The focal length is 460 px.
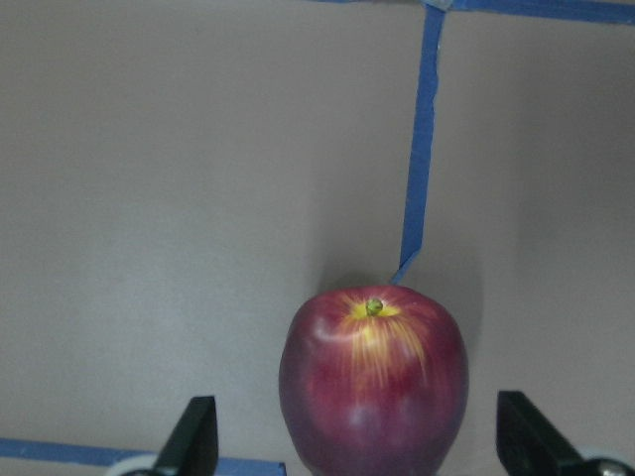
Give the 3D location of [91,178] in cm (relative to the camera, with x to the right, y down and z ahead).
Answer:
(-11.4, -3.0, 23.1)

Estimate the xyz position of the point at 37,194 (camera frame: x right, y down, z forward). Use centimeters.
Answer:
(-14.2, -2.2, 23.2)

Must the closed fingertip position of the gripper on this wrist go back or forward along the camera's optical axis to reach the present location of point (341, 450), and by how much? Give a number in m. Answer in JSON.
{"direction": "forward", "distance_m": 0.022}

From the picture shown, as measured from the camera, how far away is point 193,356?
0.768 feet

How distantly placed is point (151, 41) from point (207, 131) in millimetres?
52

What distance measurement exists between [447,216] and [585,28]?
0.369 ft

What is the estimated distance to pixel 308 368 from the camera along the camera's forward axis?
187 millimetres

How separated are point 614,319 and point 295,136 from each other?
0.183m

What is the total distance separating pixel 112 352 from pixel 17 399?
0.057 meters

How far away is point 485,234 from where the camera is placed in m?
0.228

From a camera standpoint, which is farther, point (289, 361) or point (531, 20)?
point (531, 20)

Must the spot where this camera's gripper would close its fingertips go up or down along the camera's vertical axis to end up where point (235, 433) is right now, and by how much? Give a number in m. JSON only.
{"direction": "down", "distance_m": 0.042}

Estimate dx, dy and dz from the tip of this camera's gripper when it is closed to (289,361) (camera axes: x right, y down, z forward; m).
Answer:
(-0.025, -0.005, 0.036)

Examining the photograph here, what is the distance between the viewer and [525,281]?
0.229 metres

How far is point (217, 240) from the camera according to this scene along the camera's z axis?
0.758 feet

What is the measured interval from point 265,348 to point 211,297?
1.46 inches

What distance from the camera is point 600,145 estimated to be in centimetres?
22.5

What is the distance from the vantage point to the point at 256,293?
23.2 cm

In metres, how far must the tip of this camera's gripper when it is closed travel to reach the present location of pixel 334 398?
0.022

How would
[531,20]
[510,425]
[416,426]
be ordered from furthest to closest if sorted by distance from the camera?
[531,20]
[416,426]
[510,425]

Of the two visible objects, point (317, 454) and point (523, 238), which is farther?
point (523, 238)

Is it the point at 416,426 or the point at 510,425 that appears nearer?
the point at 510,425

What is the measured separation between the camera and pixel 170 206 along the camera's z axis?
23.1cm

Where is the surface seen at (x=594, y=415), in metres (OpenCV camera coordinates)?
(0.139, 0.089, 0.231)

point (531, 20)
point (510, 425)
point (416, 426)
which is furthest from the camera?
point (531, 20)

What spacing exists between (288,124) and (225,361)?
123 millimetres

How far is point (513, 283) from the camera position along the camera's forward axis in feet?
0.751
